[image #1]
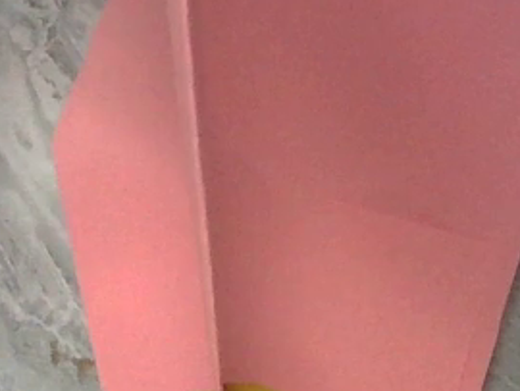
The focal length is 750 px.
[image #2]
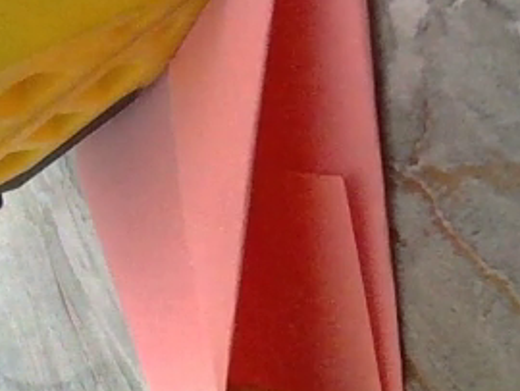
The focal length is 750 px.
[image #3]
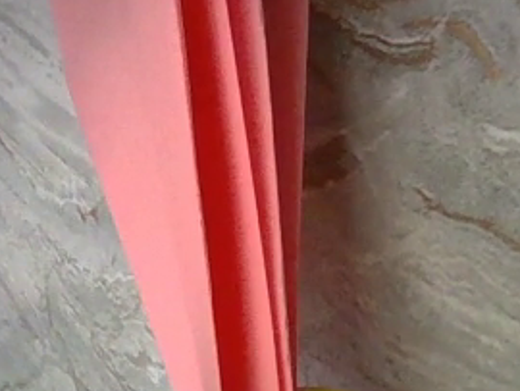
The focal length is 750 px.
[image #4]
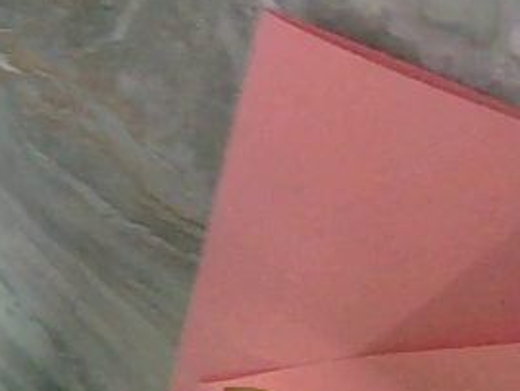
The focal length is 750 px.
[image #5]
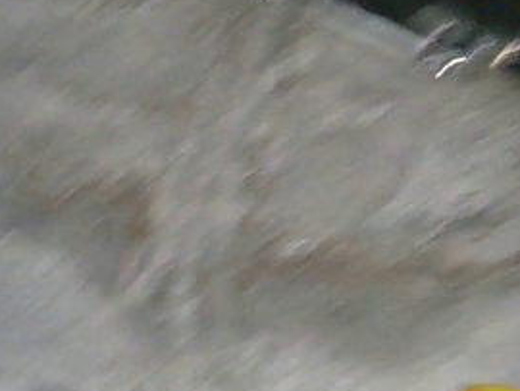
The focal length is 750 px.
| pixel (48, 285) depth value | 29.6 cm |
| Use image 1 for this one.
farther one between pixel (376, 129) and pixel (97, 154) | Pixel (97, 154) |
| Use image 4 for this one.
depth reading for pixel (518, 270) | 9.5 cm |
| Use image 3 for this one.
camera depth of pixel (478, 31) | 8.2 cm |
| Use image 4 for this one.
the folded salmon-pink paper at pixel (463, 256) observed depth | 9.9 cm |
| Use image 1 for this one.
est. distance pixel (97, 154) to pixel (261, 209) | 4.1 cm |
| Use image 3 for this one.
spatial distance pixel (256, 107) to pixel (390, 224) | 2.6 cm |
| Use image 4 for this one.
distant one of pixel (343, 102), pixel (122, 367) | Pixel (122, 367) |
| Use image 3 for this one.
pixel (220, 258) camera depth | 9.1 cm |
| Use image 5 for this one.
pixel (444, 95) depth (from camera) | 27.8 cm |
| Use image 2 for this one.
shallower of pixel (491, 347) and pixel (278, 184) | Pixel (491, 347) |
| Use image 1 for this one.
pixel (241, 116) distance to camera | 13.4 cm |
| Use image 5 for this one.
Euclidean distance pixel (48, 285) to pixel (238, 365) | 8.5 cm |
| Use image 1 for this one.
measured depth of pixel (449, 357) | 11.0 cm |
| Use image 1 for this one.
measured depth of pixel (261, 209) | 12.8 cm |
